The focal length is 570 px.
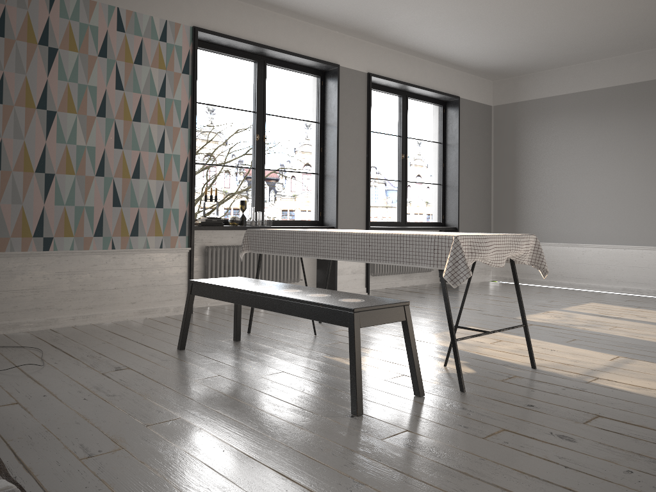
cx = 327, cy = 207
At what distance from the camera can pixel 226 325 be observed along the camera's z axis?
4560 millimetres

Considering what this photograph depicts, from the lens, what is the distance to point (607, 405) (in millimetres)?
2651

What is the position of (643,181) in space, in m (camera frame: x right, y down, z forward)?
(3.87, -0.31, 6.95)

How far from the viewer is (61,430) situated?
2257mm

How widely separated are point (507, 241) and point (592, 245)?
4866mm

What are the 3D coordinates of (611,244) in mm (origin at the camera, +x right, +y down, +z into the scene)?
(3607, 472, 7212)

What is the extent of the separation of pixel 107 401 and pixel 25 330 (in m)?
2.02

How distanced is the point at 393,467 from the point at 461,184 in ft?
20.9

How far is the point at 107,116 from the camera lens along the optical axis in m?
4.68

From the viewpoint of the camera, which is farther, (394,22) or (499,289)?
(499,289)

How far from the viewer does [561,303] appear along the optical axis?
238 inches

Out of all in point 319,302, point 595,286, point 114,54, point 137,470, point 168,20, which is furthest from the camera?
point 595,286

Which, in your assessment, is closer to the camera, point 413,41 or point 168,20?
point 168,20

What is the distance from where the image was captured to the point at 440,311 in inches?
213

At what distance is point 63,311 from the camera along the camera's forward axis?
4.43m

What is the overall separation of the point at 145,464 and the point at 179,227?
330 cm

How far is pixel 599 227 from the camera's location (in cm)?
733

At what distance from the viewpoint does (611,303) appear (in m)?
6.14

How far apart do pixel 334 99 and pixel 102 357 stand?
3.92 meters

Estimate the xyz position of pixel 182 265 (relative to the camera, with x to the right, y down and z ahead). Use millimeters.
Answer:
(-1309, 526, 5114)

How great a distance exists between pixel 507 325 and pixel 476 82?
4574mm

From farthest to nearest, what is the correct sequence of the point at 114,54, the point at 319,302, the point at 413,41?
1. the point at 413,41
2. the point at 114,54
3. the point at 319,302

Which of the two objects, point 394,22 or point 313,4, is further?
point 394,22
